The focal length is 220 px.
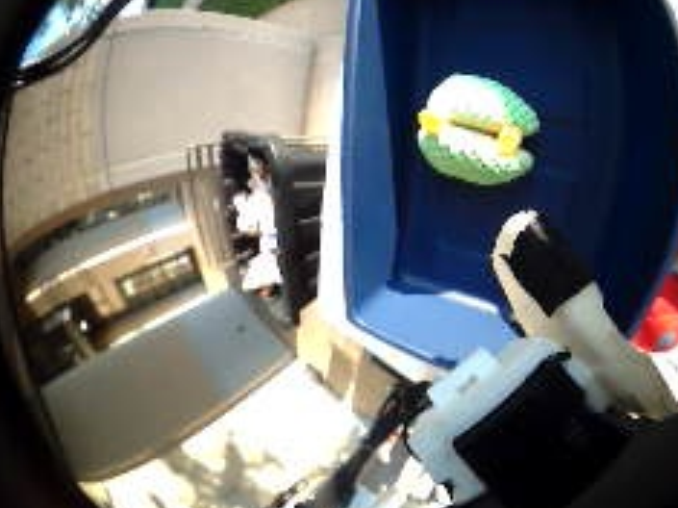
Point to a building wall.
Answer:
[171, 82]

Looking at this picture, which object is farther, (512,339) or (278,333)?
(278,333)

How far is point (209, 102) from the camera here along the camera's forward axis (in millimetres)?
891

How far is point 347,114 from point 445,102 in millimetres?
72

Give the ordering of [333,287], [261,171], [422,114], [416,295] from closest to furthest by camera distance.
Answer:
[422,114], [416,295], [333,287], [261,171]

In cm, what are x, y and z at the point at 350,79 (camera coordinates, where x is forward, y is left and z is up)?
(12.9, -0.3, 12.6)

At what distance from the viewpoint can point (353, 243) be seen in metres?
0.195

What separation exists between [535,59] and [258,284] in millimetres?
793

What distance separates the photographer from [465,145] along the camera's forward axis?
116 mm

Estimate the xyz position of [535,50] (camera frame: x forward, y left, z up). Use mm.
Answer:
(82, -155, 167)

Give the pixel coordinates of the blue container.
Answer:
(575, 12)

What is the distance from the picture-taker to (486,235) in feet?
0.606

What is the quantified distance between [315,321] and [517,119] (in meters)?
2.446

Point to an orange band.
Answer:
(477, 128)

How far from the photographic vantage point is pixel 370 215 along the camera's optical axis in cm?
20.0

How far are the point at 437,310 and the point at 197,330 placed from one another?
14.654 feet

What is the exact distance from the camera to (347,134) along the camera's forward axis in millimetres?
150

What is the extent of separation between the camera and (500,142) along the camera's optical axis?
0.107 metres

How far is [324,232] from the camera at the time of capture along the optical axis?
359 millimetres

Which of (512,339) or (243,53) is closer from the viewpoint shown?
(512,339)
